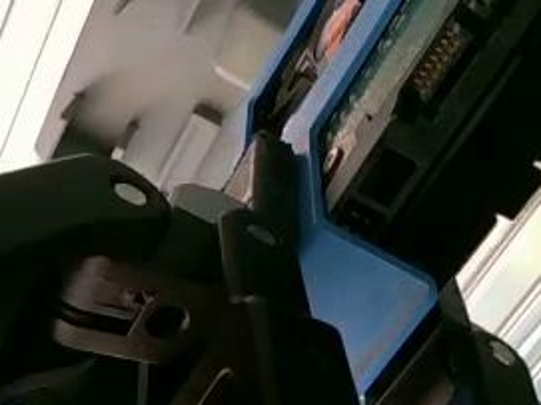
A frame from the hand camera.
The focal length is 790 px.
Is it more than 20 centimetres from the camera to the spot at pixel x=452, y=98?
no
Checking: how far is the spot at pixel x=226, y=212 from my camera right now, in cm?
12.0 centimetres
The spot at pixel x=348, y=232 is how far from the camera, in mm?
138 millimetres
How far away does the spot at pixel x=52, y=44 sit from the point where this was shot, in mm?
448 millimetres
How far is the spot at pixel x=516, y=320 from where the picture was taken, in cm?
51.7 centimetres
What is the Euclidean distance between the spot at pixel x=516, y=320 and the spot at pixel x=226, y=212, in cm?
43.9 centimetres
